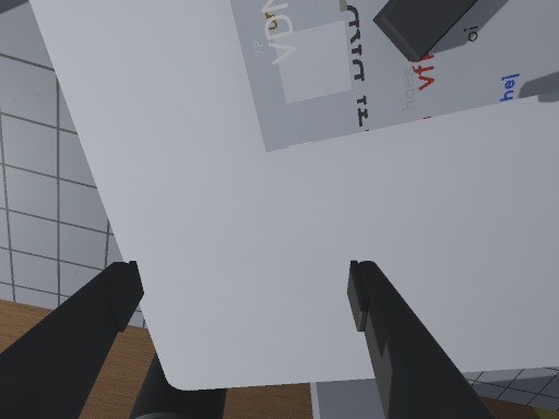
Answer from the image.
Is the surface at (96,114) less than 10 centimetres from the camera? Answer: nope
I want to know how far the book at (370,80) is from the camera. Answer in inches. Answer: The camera is 6.9 inches from the book at (370,80).
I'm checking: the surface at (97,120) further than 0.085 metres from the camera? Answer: yep
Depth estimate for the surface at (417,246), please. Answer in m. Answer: 0.233 metres, roughly.
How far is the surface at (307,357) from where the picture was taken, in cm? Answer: Approximately 28.2 centimetres.
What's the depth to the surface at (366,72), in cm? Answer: It's about 17.4 centimetres away.
